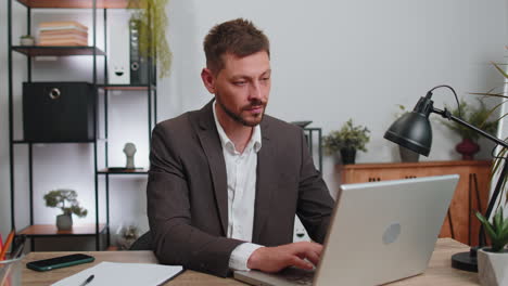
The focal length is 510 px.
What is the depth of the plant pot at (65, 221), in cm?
326.8
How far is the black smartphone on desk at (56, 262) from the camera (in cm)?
133.6
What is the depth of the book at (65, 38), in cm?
323.4
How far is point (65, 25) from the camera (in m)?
3.24
